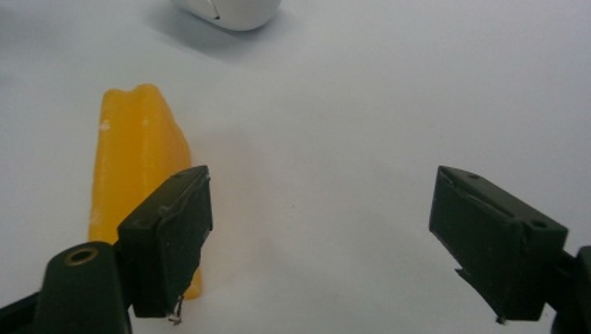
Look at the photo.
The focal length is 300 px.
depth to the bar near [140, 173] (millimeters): 138
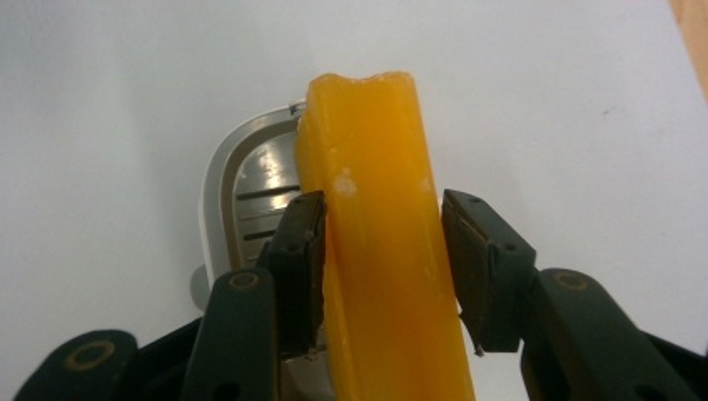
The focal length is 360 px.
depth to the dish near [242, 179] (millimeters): 125
